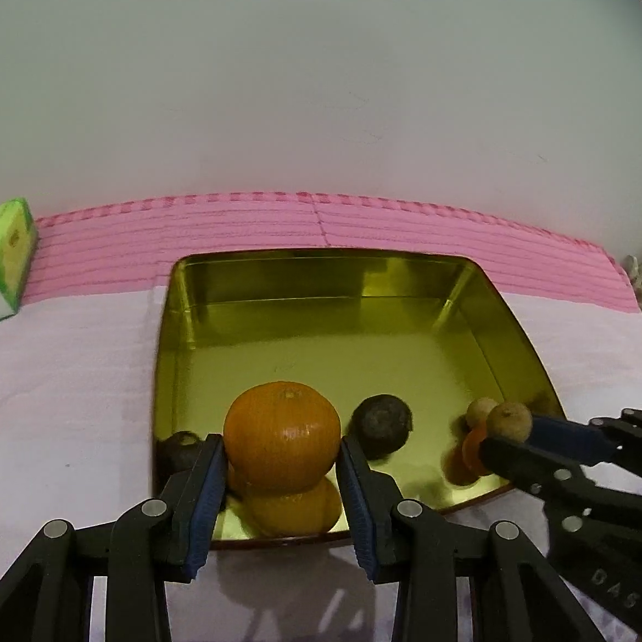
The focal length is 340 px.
Dragging both straight at the camera, does the dark fruit @ <380, 426> reach it before the orange @ <283, 431>?
Answer: no
Making a collage where they overlap and the real depth order is kept, which of the orange @ <283, 431> or the dark fruit @ <380, 426> goes in front?
Answer: the orange
In a horizontally flipped copy of this photo, is the orange @ <283, 431> to the right or left of the dark fruit @ <380, 426>?
Answer: right
